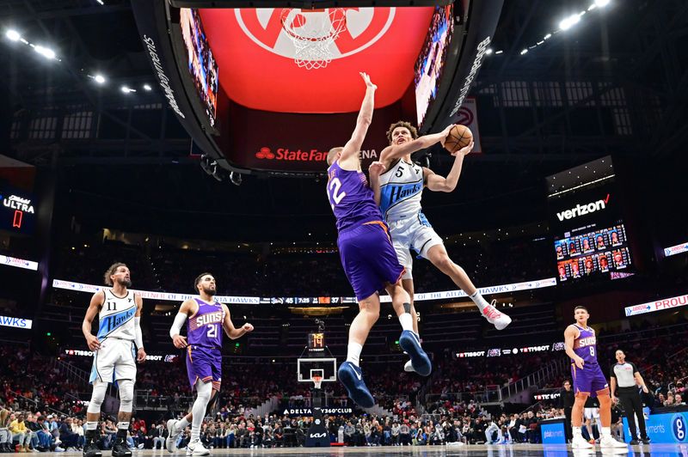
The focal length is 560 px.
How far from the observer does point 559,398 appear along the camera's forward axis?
978 inches

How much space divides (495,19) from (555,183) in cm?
2287

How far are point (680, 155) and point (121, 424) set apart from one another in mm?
27247

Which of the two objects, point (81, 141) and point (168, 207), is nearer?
point (81, 141)

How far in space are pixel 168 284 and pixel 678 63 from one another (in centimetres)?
2772

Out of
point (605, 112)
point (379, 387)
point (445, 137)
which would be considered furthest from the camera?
point (379, 387)

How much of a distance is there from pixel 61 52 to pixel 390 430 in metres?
18.5

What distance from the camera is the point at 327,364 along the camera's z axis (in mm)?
21891

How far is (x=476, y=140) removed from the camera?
60.0 ft

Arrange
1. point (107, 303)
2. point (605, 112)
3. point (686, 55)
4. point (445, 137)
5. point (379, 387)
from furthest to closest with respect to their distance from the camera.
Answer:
point (379, 387) > point (605, 112) > point (686, 55) > point (107, 303) > point (445, 137)

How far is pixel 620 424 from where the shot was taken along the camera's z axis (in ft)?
48.1

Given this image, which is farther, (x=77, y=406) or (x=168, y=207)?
(x=168, y=207)

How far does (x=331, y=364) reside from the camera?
2192 centimetres

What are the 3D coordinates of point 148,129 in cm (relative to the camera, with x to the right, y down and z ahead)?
(-941, -478, 2694)

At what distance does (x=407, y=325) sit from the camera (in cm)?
456

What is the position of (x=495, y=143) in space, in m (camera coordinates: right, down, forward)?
(6.29, -3.51, 23.20)

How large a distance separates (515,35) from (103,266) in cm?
2529

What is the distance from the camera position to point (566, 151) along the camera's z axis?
25719mm

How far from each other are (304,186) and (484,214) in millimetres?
12010

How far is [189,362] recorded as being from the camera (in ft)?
23.7

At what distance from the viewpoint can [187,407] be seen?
25.6 metres

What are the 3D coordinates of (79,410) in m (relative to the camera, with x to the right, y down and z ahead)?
(-10.99, 7.56, 23.27)

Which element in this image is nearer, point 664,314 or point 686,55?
point 686,55
